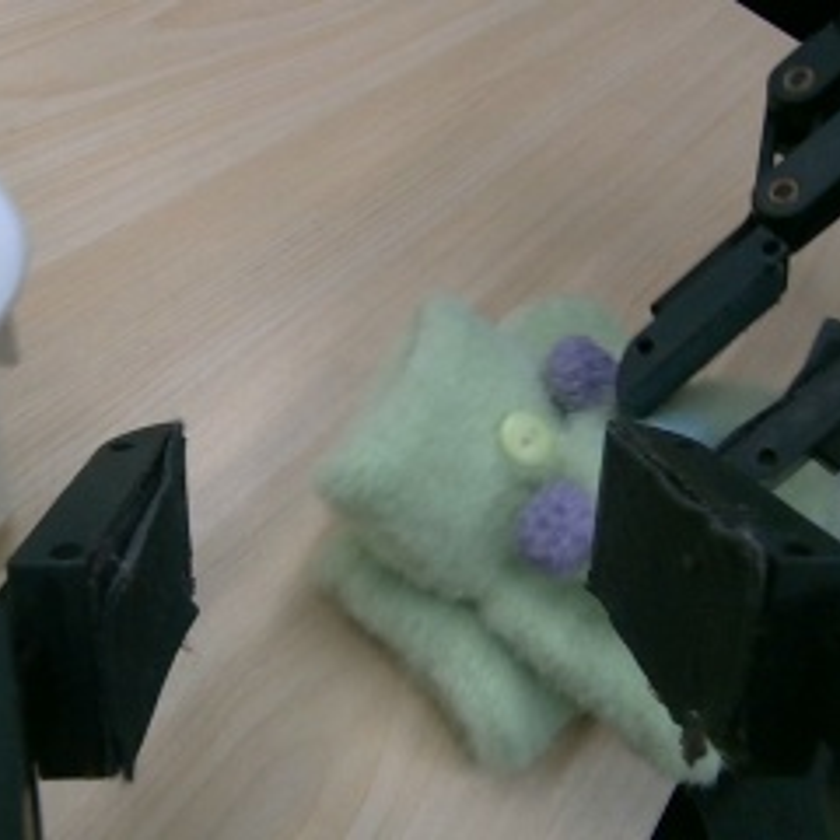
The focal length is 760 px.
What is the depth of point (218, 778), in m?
0.141
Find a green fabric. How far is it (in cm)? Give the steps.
Pixel: (491, 628)
Endpoints: (437, 303), (538, 754)
Span in the image = sqrt((538 - 437)**2 + (754 - 303)**2) = 462 px
Physical span ~ 9.3 cm
Depth = focal length * physical span / span in the image = 760 * 9.3 / 462 = 15.3 cm
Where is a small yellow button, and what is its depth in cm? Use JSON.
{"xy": [530, 439], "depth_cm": 14.6}
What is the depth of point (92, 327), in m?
0.186
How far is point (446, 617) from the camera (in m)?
0.153
